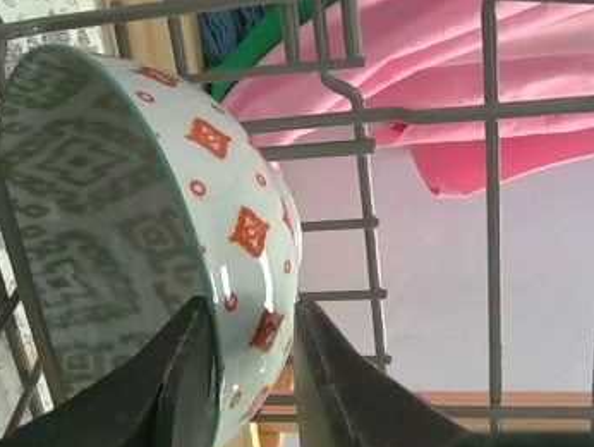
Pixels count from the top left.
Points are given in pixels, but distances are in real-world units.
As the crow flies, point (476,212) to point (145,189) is 21.2 inches.
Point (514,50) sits 20.3 inches from the camera.
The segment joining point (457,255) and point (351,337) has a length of 6.0 inches.
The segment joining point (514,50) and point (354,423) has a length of 19.1 inches.
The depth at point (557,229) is 26.7 inches.
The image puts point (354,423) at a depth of 3.2 inches.
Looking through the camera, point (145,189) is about 7.7 inches away.
